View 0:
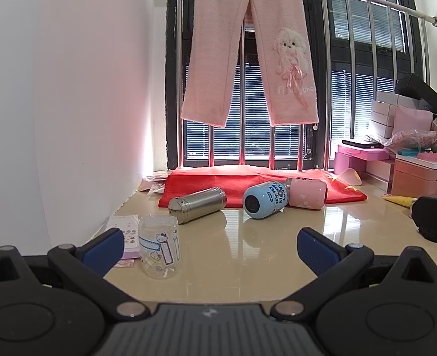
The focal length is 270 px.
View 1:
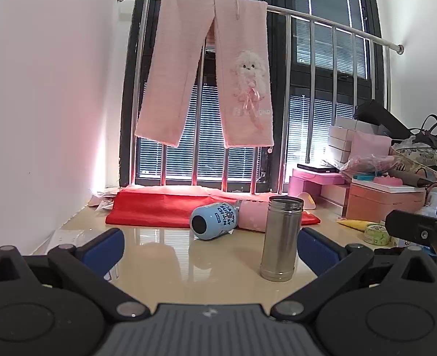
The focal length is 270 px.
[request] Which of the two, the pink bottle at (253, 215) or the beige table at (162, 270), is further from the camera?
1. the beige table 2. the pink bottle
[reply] 2.
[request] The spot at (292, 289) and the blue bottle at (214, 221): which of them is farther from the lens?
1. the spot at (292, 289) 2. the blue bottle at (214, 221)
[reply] 2.
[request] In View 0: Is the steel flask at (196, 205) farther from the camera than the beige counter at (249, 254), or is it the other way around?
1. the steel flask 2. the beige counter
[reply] 1.
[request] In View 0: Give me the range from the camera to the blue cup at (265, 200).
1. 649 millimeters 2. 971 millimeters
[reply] 1.
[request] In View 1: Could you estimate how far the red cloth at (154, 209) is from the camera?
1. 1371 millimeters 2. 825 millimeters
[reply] 2.
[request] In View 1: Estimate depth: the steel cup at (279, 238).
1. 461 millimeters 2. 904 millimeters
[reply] 1.
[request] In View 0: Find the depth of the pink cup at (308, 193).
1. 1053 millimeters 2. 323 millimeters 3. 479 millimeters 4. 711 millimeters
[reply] 4.
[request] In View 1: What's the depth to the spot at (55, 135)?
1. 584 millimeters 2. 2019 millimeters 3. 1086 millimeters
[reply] 1.
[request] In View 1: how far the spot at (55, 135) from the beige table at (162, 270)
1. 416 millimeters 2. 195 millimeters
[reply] 1.
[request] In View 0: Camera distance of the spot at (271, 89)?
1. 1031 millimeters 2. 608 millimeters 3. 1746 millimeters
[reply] 1.
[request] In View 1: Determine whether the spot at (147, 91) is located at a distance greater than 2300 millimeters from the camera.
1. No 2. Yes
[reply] 1.
